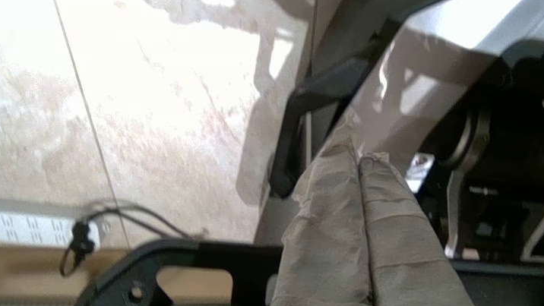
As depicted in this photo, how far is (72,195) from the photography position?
3.015ft

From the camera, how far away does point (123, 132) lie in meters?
0.816

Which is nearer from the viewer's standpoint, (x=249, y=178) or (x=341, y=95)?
(x=341, y=95)

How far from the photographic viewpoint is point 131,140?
828 millimetres

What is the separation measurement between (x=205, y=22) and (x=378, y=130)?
31.6 centimetres

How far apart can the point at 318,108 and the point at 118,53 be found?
363mm

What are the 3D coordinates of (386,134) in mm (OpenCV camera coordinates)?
(113, -18, 486)

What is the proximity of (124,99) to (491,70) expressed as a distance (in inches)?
21.22

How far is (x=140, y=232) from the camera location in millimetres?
981

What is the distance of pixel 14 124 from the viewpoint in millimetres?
818

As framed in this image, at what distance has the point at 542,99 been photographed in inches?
18.21

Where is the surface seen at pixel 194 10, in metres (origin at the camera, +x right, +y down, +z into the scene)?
(-0.102, -0.187, 0.670)

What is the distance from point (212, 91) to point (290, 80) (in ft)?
0.392

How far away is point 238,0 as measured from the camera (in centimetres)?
65.6

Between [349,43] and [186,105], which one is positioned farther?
[186,105]

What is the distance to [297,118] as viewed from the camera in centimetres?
48.5

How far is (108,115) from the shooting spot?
794 mm

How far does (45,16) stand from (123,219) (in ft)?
1.341

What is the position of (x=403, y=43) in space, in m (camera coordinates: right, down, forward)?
(0.113, -0.094, 0.423)

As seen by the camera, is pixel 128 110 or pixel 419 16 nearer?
pixel 419 16
